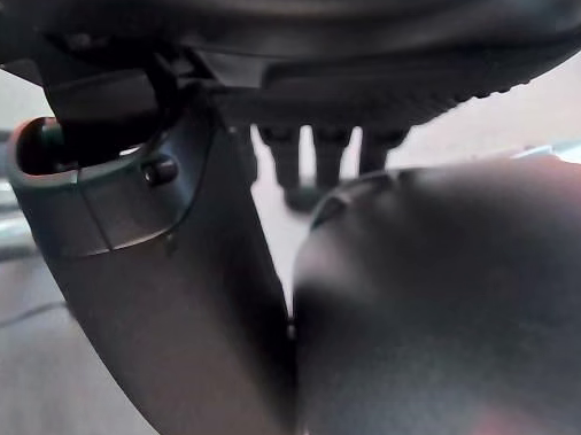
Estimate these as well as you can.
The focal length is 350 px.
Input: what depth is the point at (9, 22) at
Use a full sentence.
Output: Measured from the camera, the point at (9, 22) is 51mm away.
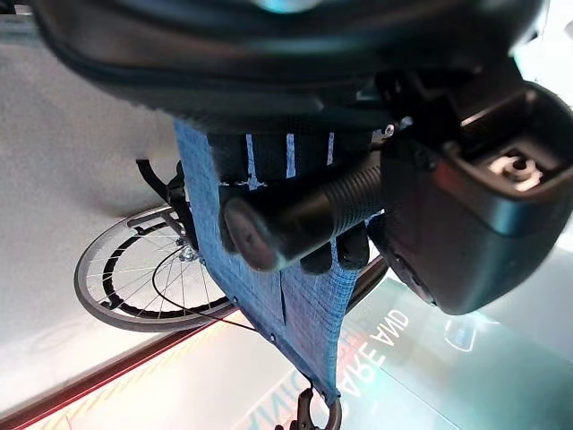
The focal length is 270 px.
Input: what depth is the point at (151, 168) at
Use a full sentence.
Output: Measured from the camera, the point at (151, 168) is 761mm away.
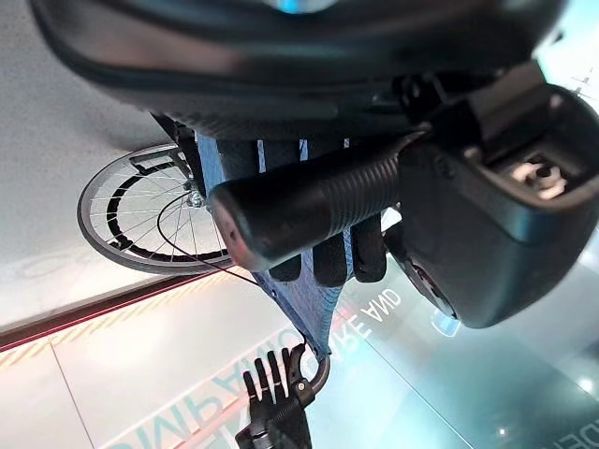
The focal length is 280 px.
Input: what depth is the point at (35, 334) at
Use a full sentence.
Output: Measured from the camera, the point at (35, 334) is 990mm away.
